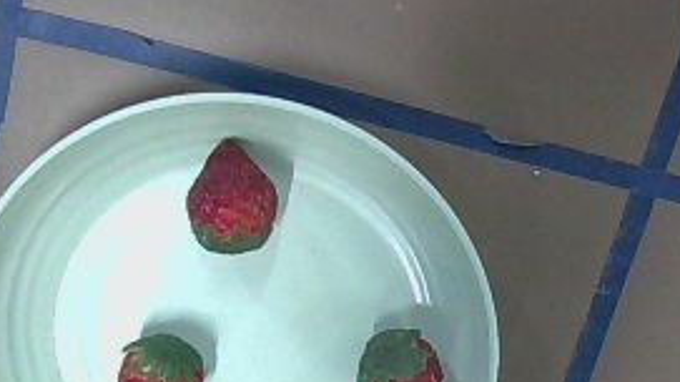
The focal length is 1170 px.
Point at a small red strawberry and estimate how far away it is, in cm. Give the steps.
Pixel: (234, 194)
Edge pixels: (198, 237), (263, 171)
Size in pixels = sqrt((263 - 198)**2 + (237 - 171)**2) = 93 px
True size ~ 3.2 cm
Distance from the camera = focal length * true size / size in pixels = 1170 * 3.2 / 93 = 40.3 cm
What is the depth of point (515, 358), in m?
0.46
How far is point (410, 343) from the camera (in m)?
0.43
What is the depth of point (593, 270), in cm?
44.4
